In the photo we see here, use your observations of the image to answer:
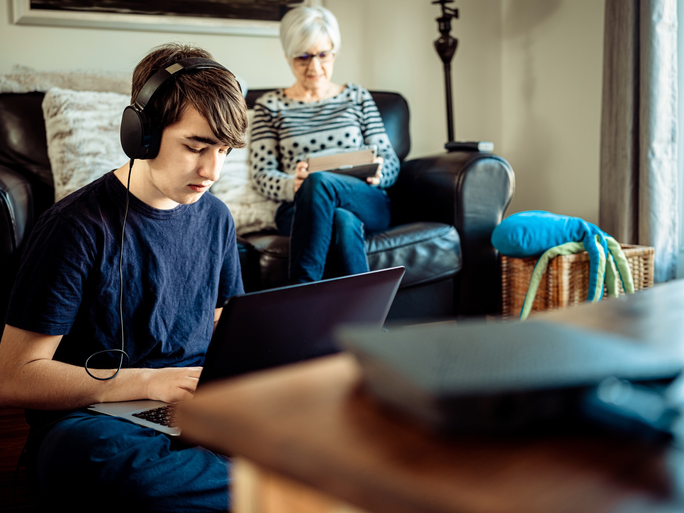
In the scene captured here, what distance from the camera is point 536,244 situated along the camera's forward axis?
2.04 meters

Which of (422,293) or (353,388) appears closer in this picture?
(353,388)

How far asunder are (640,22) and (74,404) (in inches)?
96.5

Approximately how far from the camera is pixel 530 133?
3.29 metres

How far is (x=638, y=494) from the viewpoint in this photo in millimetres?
264

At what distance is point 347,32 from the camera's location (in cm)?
308

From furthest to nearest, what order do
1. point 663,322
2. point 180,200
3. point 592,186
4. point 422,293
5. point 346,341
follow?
point 592,186
point 422,293
point 180,200
point 663,322
point 346,341

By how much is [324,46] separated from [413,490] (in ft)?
7.32

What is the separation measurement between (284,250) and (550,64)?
1995 millimetres

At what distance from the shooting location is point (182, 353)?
3.49 feet

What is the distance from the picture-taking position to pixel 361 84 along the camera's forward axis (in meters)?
3.14

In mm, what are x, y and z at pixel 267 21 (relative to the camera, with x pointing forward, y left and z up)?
(2845, 342, 1083)

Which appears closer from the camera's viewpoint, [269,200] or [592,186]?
[269,200]

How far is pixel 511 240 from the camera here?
80.8 inches

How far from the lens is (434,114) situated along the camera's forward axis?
3321 mm

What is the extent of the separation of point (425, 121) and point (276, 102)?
1188mm

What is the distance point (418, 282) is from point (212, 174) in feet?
3.70

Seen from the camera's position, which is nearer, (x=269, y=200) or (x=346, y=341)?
(x=346, y=341)

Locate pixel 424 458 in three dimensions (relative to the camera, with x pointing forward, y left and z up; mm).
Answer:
(284, -38, -93)

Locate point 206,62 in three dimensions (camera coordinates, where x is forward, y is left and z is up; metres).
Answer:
(1.00, 0.22, 0.32)

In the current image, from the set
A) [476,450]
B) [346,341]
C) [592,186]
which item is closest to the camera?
[476,450]

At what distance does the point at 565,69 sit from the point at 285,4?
1.40 m

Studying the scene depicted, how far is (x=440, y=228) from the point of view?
2.07 meters
